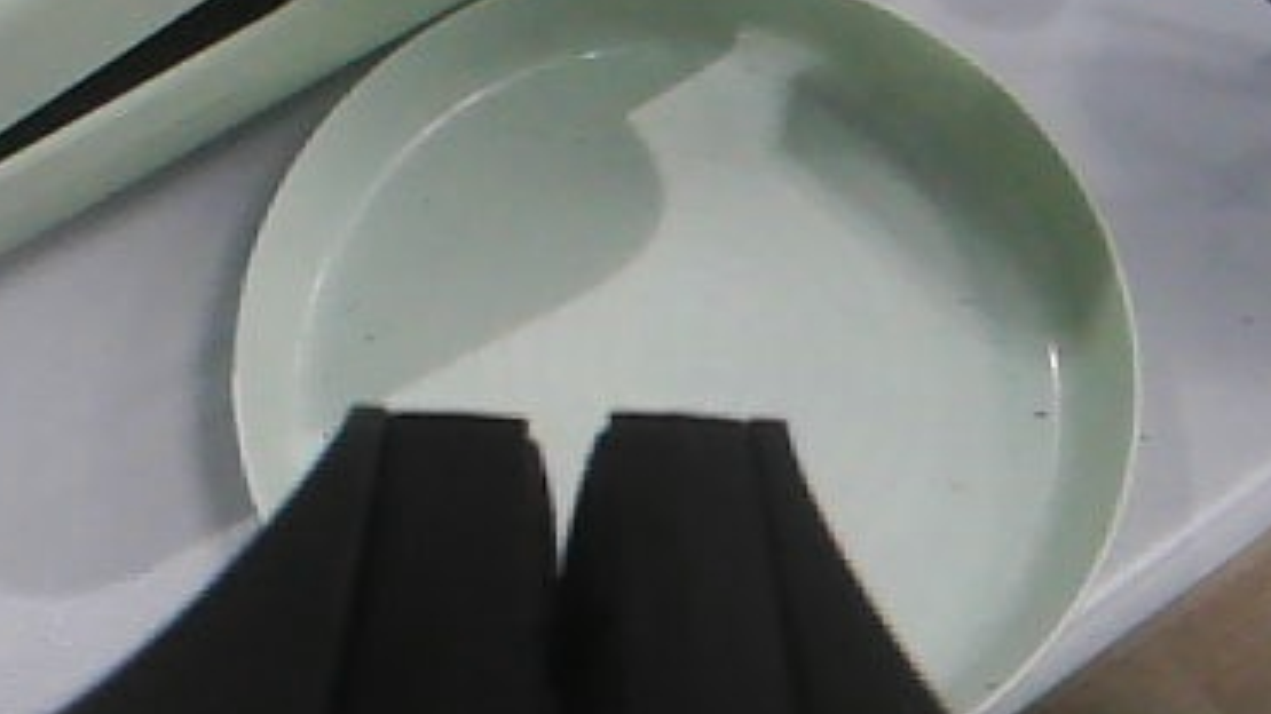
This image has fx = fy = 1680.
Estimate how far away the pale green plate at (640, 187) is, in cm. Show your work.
Actual size ~ 18.1 cm
Opposite edges: (292, 171), (1132, 421)
Size in pixels = sqrt((1132 - 292)**2 + (421 - 171)**2) = 876 px
Distance = focal length * actual size / size in pixels = 1680 * 18.1 / 876 = 34.7 cm
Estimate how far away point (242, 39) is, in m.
0.338
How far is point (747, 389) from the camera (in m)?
0.355
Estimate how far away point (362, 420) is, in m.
0.110
